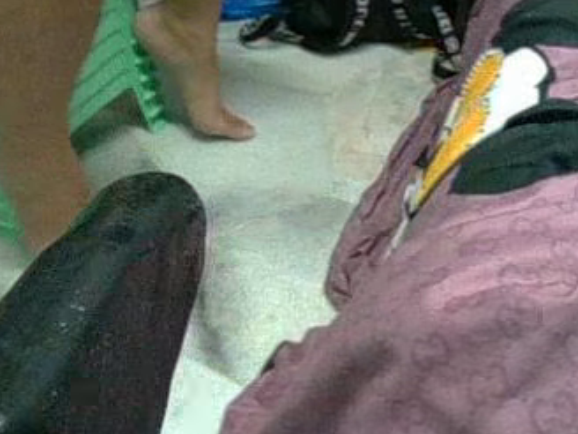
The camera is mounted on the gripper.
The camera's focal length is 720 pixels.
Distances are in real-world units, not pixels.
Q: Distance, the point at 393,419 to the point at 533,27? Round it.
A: 32 cm.
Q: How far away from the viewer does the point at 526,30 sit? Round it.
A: 47 cm.
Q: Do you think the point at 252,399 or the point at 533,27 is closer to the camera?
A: The point at 533,27.
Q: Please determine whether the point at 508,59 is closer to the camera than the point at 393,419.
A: No.
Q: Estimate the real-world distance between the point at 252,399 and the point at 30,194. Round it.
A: 34 cm.
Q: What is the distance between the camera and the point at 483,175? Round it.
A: 35 cm.
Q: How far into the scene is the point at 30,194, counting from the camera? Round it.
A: 83 cm.
